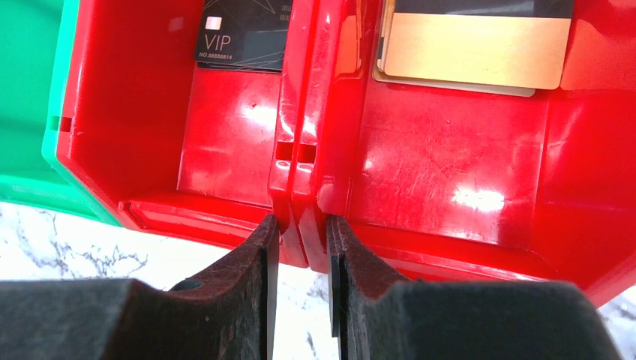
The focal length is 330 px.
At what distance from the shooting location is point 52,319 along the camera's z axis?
0.031m

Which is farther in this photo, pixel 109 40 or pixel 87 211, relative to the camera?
pixel 87 211

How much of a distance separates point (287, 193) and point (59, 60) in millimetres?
137

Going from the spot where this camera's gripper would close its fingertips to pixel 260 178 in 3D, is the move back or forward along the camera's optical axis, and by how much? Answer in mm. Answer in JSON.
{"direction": "forward", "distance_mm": 57}

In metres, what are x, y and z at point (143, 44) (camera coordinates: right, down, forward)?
(-0.097, -0.076, 0.177)

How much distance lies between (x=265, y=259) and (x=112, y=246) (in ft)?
0.673

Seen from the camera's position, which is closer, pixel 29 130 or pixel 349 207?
pixel 349 207

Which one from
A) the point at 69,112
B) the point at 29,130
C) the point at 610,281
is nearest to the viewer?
the point at 610,281

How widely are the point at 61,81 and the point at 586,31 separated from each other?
0.849 ft

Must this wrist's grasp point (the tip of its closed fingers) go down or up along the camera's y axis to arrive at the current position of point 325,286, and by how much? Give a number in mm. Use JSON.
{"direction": "down", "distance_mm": 45}

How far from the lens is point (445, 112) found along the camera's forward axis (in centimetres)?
18.2

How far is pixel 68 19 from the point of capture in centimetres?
15.8

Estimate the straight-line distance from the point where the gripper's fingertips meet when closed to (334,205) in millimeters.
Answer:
16

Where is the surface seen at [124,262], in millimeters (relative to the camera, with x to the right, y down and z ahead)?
(-145, 59, 238)

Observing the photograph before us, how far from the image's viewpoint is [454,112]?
181 mm

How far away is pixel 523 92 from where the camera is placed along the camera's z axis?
0.565 ft

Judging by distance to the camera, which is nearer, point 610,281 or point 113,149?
point 610,281

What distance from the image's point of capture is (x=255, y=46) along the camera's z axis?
7.97 inches

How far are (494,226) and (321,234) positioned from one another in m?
0.102

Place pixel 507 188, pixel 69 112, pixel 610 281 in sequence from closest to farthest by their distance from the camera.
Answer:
pixel 610 281, pixel 69 112, pixel 507 188

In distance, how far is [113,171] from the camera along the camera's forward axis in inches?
6.83

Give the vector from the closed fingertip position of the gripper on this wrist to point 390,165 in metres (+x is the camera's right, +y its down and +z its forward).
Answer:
(0.047, -0.028, 0.039)

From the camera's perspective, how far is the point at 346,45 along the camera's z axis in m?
0.131

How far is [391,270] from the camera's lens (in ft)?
0.276

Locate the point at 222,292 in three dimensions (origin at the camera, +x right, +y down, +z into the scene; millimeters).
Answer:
(-20, 22, 65)

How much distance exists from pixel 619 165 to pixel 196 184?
22.3 centimetres

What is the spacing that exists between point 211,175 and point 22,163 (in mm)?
145
